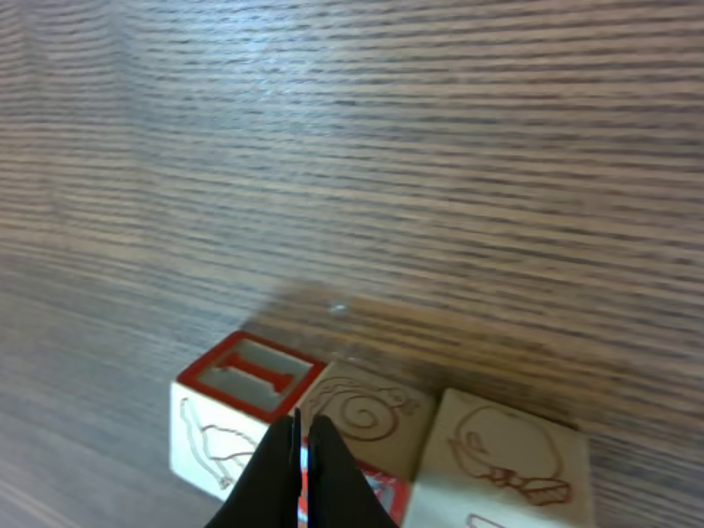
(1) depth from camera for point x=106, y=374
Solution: 6.5 inches
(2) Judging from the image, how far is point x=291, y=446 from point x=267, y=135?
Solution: 2.8 inches
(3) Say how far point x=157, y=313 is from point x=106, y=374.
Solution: 1.7 inches
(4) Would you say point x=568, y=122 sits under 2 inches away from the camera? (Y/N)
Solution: N
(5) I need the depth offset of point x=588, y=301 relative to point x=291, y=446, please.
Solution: 0.9 inches
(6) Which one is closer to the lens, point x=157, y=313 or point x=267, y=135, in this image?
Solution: point x=267, y=135
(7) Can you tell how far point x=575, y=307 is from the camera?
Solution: 4.0 inches
